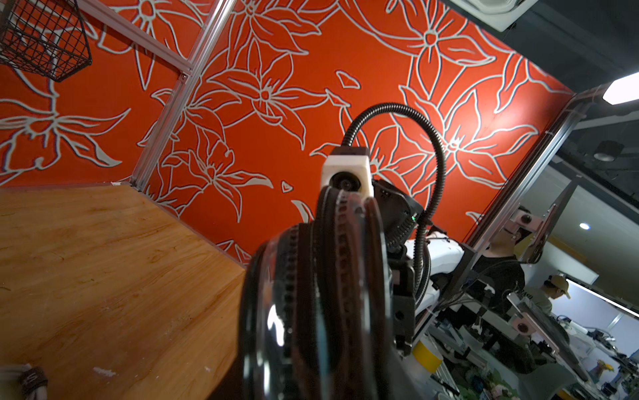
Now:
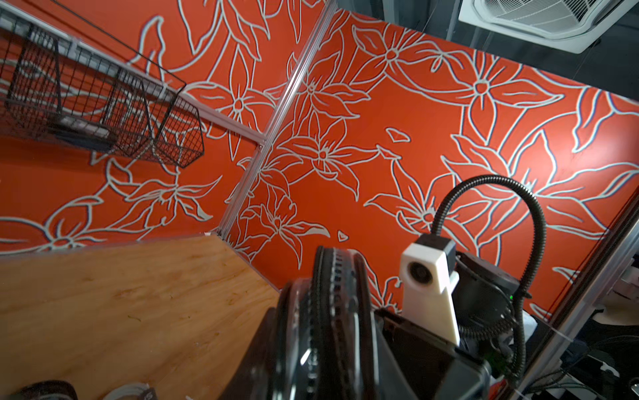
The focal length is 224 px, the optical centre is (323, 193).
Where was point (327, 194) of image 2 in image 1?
[270, 141]
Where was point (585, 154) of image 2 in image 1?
[503, 115]
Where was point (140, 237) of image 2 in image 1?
[1, 184]
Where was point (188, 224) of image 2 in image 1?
[83, 170]
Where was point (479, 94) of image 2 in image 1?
[428, 45]
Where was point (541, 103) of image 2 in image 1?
[477, 63]
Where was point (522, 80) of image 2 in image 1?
[465, 37]
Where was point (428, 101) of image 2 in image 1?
[380, 46]
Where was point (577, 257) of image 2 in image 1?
[483, 203]
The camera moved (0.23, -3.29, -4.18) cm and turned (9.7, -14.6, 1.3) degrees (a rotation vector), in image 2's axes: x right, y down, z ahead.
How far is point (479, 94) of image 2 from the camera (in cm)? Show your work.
Same point in image 1: (428, 45)
Lens distortion: small, but non-square pixels can throw off triangulation
Estimated depth ≈ 66.7 cm
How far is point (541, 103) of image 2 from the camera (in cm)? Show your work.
Same point in image 1: (477, 63)
Lens distortion: small, but non-square pixels can throw off triangulation
Estimated depth ≈ 61.5 cm
